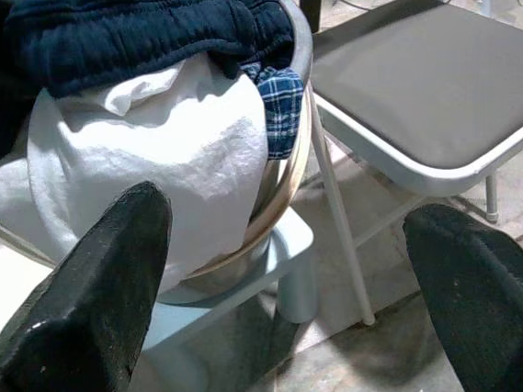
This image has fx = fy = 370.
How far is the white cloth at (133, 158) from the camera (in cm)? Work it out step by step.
Real size ≈ 14.5 cm
Edges: (28, 129), (256, 193)
Size in the image = √((256 - 28)² + (193 - 129)²) = 237 px
Distance = focal length · real size / size in the image = 370 · 14.5 / 237 = 22.6 cm
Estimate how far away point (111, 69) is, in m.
0.214
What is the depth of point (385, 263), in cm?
83.8
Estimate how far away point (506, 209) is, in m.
0.892
